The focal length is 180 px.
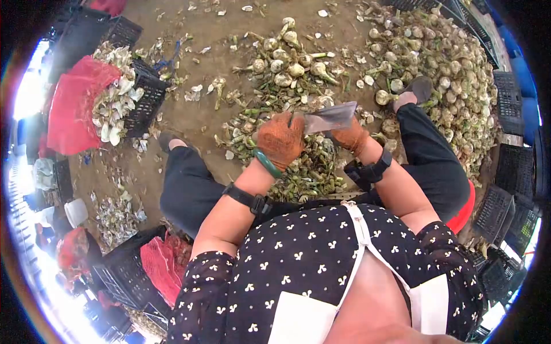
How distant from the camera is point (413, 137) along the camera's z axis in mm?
381

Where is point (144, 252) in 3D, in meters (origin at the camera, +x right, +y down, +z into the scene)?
(-0.407, 0.253, 0.380)

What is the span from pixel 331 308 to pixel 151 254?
0.530 m

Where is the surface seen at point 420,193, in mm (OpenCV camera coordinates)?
(259, 44, 239)

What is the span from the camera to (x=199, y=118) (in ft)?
2.068

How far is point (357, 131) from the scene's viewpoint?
284 mm

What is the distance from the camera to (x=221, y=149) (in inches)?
24.94

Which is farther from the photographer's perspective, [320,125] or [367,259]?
[320,125]

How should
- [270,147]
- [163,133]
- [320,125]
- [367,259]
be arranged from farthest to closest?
[163,133], [270,147], [320,125], [367,259]

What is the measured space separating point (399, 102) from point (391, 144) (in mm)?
158

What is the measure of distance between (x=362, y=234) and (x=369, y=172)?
0.165m

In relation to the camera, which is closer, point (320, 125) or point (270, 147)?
point (320, 125)

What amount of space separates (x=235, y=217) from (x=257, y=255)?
118 mm

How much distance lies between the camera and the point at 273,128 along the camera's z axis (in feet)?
0.983

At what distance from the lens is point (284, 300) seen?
12.3cm

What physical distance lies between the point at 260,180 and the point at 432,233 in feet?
0.994

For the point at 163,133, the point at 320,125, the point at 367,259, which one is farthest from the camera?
the point at 163,133

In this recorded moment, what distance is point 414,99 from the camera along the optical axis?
43.2cm

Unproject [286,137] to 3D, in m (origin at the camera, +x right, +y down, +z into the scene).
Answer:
(0.016, -0.054, 0.291)

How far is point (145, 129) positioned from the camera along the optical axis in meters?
0.648

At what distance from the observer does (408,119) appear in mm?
398

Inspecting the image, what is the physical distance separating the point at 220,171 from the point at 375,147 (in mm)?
557
